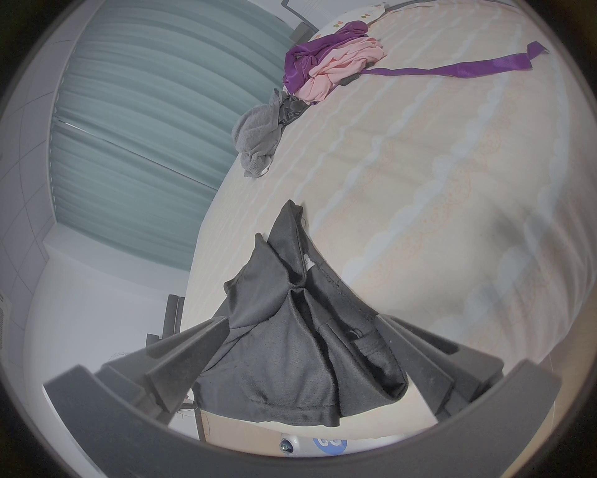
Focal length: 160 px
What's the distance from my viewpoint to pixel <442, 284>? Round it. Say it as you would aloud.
eight centimetres
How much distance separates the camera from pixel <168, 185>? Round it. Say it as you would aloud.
one hundred thirty-eight centimetres
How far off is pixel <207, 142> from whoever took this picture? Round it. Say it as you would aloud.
one hundred twenty-five centimetres
